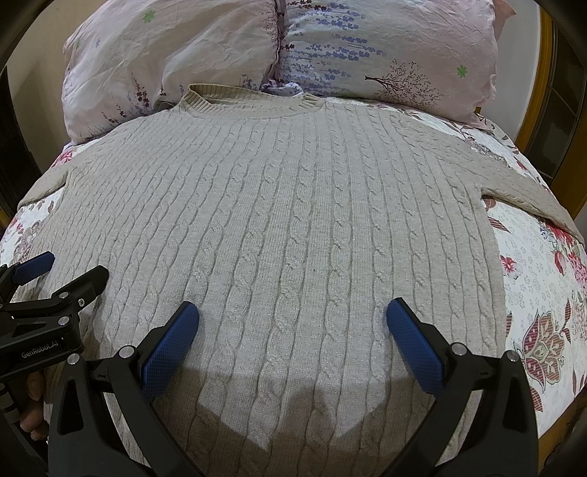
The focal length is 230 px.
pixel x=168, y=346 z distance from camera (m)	0.079
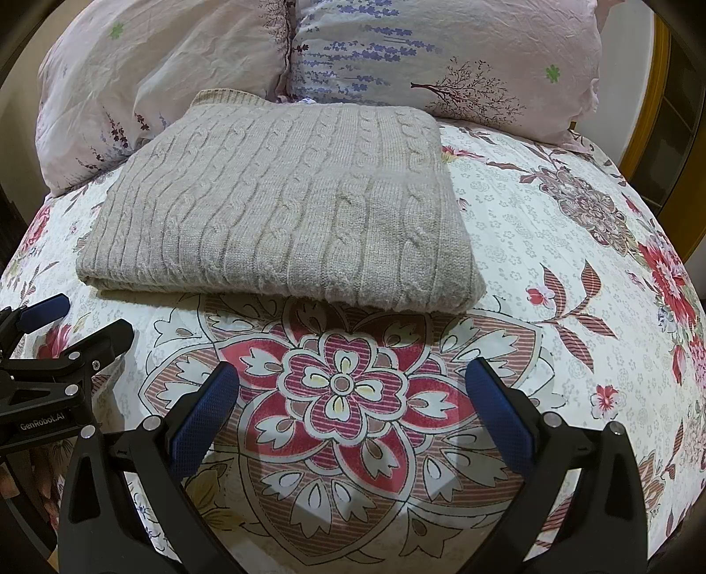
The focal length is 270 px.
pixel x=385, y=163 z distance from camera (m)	0.114
